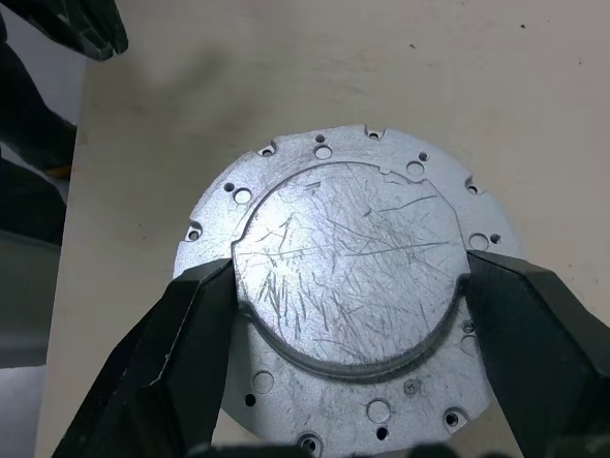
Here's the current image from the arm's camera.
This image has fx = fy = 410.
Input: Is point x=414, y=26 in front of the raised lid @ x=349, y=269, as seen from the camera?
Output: no
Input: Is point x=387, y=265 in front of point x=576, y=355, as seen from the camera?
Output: no
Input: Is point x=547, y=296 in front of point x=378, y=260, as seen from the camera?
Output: yes
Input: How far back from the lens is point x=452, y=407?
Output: Somewhere near 8.7 cm.
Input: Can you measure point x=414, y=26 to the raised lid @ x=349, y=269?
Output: It's about 14.4 cm.
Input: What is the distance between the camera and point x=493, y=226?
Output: Depth: 10.3 cm.
